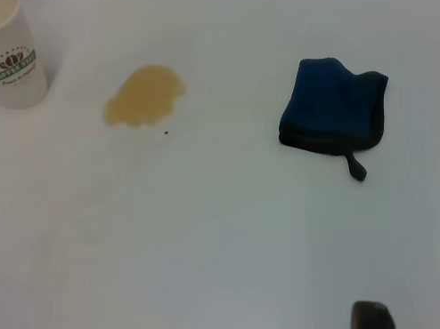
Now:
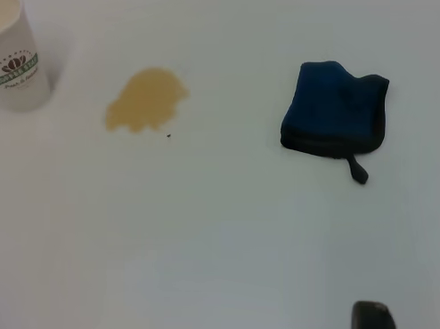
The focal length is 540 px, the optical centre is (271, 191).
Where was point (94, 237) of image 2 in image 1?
[92, 234]
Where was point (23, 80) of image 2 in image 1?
[20, 77]
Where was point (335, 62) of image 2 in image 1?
[334, 59]
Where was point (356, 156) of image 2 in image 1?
[355, 153]
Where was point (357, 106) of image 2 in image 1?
[356, 103]
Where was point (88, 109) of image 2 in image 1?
[86, 106]
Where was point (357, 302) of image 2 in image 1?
[356, 302]
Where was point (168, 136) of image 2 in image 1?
[166, 133]
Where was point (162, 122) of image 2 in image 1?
[160, 119]
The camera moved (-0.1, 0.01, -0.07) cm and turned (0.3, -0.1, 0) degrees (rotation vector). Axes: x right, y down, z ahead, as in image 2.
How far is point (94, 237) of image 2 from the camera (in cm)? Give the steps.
In image 1: (92, 234)
Lens distortion: small
With the camera's turn undone = (92, 234) rotated by (-0.3, 0.1, 0) degrees = (93, 237)
Parallax in x = 93 − 94 = -1 px, too small to triangulate
Depth by eye ≈ 52.7 cm
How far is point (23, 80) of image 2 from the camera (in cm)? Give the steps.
In image 1: (20, 77)
Lens distortion: small
With the camera's turn undone = (20, 77) rotated by (-0.3, 0.1, 0) degrees = (21, 80)
Parallax in x = 21 − 23 = -2 px, too small to triangulate
Depth by eye ≈ 57.0 cm
